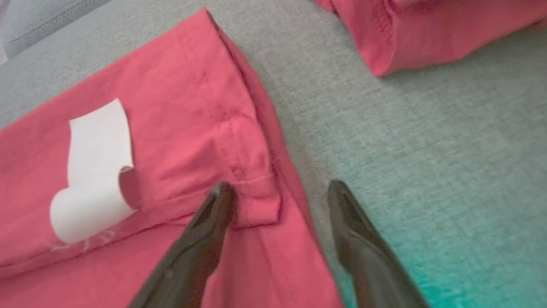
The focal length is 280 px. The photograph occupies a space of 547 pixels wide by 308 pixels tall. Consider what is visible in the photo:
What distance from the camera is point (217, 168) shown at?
0.104m

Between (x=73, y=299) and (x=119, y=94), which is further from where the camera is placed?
(x=119, y=94)

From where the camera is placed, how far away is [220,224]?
8.8 cm

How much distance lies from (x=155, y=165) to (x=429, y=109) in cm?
10.6

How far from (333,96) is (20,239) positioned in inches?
5.50

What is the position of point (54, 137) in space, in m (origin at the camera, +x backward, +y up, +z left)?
(-0.125, 0.008, 0.099)

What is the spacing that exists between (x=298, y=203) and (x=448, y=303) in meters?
0.052

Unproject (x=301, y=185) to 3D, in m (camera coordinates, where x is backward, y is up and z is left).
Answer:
(-0.100, -0.011, -0.010)

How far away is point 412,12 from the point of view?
0.309 ft

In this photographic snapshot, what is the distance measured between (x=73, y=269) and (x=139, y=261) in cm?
3.2

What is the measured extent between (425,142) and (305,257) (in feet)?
0.190

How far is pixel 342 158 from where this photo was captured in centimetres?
10.2

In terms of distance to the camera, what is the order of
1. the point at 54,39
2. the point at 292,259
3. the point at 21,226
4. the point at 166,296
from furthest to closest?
1. the point at 54,39
2. the point at 21,226
3. the point at 292,259
4. the point at 166,296

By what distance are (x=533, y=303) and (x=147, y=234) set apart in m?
0.126

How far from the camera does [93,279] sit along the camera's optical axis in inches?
4.15

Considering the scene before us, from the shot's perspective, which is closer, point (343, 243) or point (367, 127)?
point (343, 243)

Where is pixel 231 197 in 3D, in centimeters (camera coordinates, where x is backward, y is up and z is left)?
(-9.9, -1.6, 1.5)

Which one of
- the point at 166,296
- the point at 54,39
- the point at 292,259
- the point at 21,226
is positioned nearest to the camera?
the point at 166,296

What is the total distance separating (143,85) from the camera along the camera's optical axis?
0.125 metres

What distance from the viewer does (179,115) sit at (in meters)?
0.115

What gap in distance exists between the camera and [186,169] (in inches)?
4.12

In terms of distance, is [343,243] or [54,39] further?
[54,39]

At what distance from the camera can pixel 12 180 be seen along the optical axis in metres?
0.121
